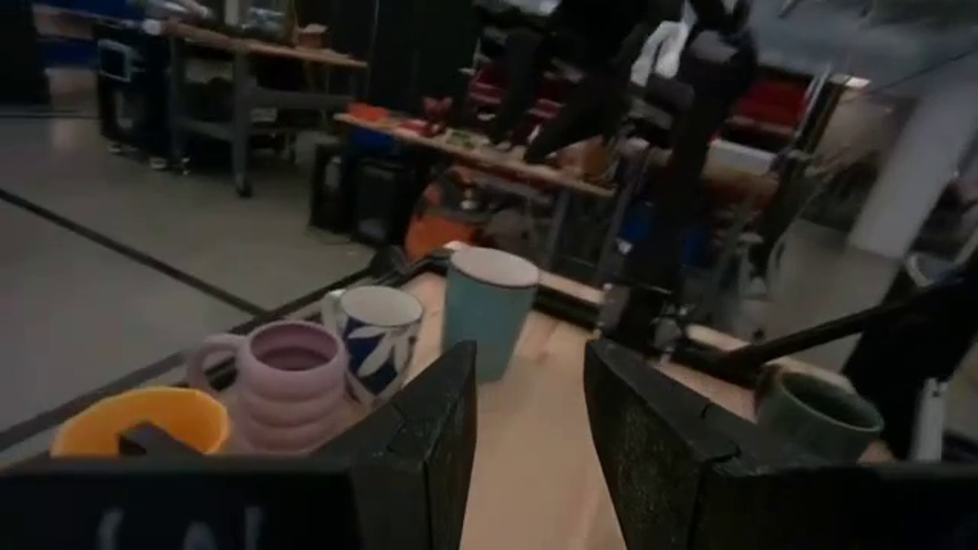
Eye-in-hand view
Prompt: If a visual-servo error is the lavender mug at <291, 356>'s pixel position minus the pale teal mug at <494, 280>'s, does the x part of that error point right or left?
Response: left

Prompt: If this photo were printed on thin paper and held up to a light, would the orange mug at <181, 410> look to the right or left of the white patterned mug at <372, 313> when seen from the back?
Response: right

Prompt: With col = int(2 * x / width), which index would the orange mug at <181, 410> get, column 1 or column 0?
Response: column 0

